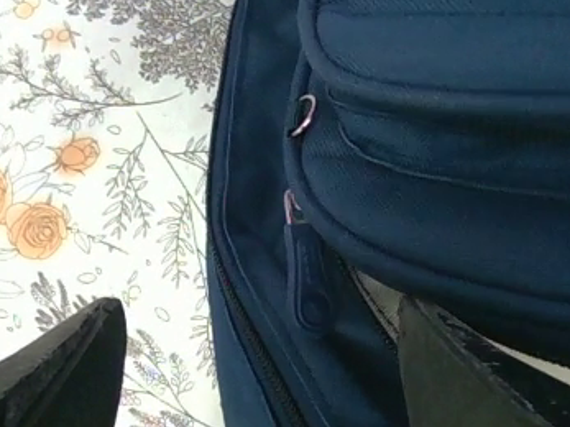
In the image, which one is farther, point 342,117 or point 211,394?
point 211,394

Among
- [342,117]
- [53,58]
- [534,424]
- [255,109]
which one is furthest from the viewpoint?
[53,58]

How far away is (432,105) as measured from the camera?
0.484ft

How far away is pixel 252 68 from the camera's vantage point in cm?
25.7

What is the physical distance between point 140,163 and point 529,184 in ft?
0.69

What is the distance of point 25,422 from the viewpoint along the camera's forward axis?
0.09 metres

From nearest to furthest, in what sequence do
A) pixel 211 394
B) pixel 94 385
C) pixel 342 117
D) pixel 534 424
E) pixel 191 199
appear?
pixel 534 424 < pixel 94 385 < pixel 342 117 < pixel 211 394 < pixel 191 199

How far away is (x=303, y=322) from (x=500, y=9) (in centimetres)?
10.0

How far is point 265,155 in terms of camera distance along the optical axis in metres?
0.24

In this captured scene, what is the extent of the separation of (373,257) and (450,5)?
2.30 inches

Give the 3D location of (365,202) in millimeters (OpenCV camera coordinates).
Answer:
(18, -2, 165)

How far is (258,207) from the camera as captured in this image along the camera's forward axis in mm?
236

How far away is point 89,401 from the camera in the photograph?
11.6cm

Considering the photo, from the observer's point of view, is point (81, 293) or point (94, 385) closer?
point (94, 385)

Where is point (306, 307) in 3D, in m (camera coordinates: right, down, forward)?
(0.006, 0.027, 0.204)

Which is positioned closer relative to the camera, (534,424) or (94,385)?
(534,424)

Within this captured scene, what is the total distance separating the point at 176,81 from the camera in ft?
1.09

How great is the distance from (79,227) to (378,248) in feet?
0.63

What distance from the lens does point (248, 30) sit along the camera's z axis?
26.3 cm

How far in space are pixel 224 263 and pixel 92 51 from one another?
0.17 meters

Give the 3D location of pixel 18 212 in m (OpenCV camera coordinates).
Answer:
(-0.123, 0.000, 0.325)

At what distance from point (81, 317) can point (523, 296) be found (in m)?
0.08

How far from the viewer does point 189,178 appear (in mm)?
314
